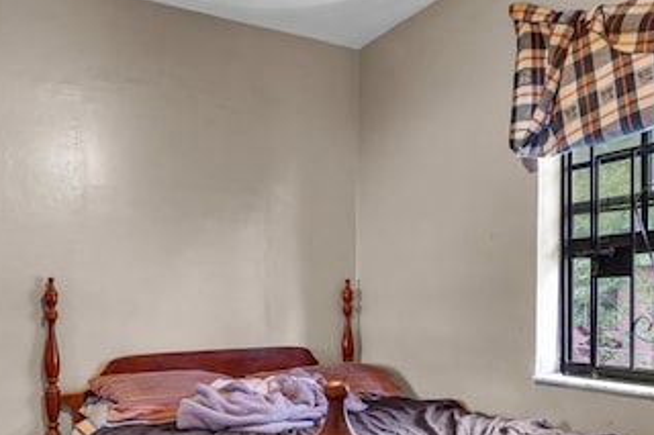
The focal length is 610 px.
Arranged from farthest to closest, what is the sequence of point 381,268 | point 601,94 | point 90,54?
point 381,268 → point 90,54 → point 601,94

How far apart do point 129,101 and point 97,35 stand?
0.99 ft

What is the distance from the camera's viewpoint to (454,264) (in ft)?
9.17

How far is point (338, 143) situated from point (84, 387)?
1801 mm

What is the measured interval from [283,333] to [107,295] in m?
0.91

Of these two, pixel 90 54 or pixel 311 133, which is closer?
pixel 90 54

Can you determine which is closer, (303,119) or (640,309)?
(640,309)

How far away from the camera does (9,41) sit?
8.25ft

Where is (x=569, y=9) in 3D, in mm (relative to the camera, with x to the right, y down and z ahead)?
(859, -731, 2449)

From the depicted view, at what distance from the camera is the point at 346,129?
11.2ft

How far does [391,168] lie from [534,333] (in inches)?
45.4

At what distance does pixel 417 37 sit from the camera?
3.13m

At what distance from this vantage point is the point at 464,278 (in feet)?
8.99

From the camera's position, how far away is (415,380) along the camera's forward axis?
2955 millimetres

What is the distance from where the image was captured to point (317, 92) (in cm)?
335

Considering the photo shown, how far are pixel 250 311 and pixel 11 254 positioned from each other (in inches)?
44.0

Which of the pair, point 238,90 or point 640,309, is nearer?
point 640,309

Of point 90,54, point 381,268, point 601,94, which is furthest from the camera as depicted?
point 381,268

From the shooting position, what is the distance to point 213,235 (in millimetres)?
2895

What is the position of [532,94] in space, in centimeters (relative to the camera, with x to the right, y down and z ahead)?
(73, -43, 240)

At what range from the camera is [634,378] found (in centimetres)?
223

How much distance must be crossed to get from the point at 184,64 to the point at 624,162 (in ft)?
6.21

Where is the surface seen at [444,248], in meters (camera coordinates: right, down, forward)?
(0.52, 0.15, 2.85)
